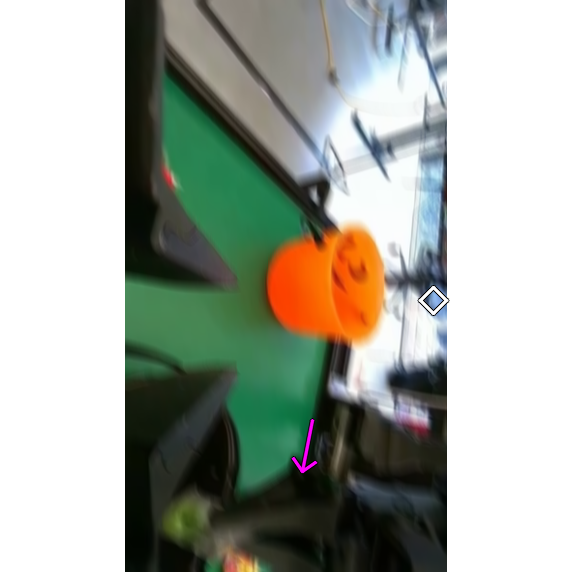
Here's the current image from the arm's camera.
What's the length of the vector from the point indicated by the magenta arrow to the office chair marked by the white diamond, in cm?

222.9 cm

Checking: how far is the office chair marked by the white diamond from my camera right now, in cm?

220.7 cm

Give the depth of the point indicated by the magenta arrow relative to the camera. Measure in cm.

22.6 cm

